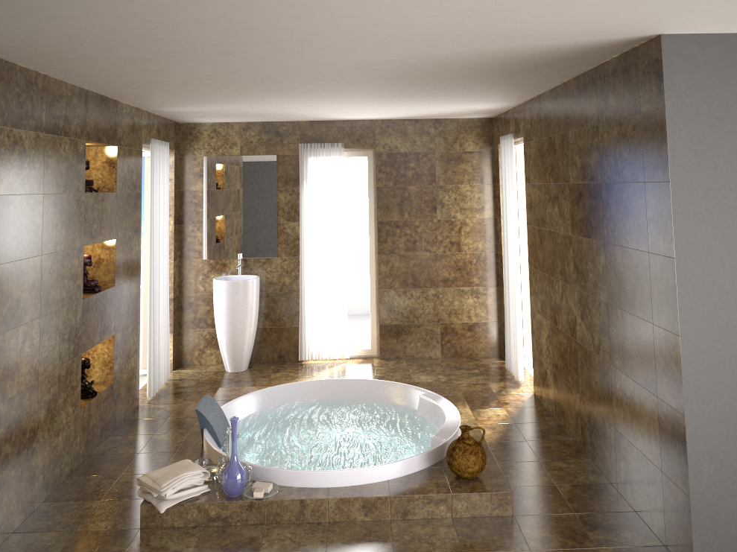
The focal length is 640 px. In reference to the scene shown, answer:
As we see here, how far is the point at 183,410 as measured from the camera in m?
5.65

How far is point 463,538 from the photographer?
366 centimetres

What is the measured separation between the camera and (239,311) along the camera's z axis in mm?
6506

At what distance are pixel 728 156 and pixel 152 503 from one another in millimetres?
3444

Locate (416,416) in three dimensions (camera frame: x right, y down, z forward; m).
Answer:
(0.36, 1.01, 5.16)

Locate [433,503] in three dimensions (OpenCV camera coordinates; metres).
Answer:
(0.35, 1.19, 3.85)

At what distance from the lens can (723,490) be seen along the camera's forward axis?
322 cm

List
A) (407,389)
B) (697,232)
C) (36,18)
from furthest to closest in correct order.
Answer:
1. (407,389)
2. (697,232)
3. (36,18)

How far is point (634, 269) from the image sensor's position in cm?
354

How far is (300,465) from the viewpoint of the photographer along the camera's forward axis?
14.2ft

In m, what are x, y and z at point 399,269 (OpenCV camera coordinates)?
(0.33, -0.08, 6.91)

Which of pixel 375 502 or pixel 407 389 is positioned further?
pixel 407 389

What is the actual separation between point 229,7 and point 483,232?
4.90 meters

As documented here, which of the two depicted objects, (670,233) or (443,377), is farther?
(443,377)

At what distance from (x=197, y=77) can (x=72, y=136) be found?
94 centimetres

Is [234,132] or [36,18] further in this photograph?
[234,132]

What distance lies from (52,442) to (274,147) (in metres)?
3.52

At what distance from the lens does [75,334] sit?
174 inches

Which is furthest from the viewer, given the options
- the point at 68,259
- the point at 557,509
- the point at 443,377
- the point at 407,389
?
the point at 443,377

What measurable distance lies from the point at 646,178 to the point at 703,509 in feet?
5.00

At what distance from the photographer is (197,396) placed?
599 cm

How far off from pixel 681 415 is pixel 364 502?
1.70 metres

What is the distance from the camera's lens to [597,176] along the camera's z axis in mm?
3930
